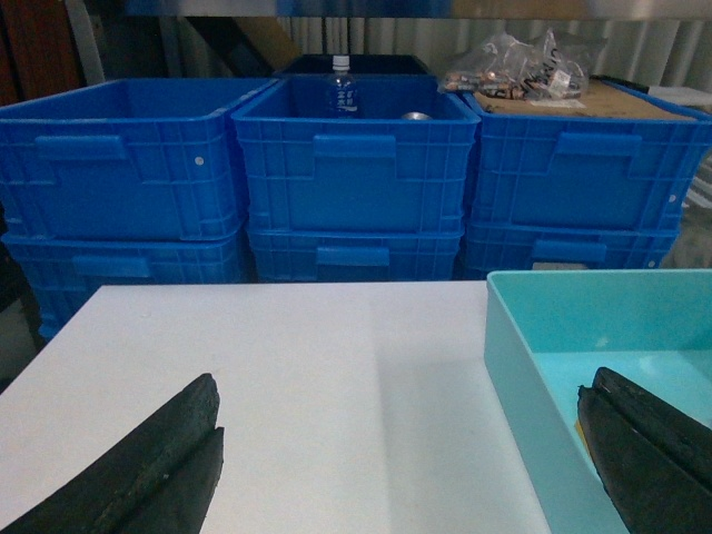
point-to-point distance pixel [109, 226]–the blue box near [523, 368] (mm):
533
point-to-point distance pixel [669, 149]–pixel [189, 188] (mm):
622
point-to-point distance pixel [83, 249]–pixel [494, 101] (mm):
639
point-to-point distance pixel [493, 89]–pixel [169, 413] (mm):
783
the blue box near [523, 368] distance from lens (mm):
349
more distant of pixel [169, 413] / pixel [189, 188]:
pixel [189, 188]
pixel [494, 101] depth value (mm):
712
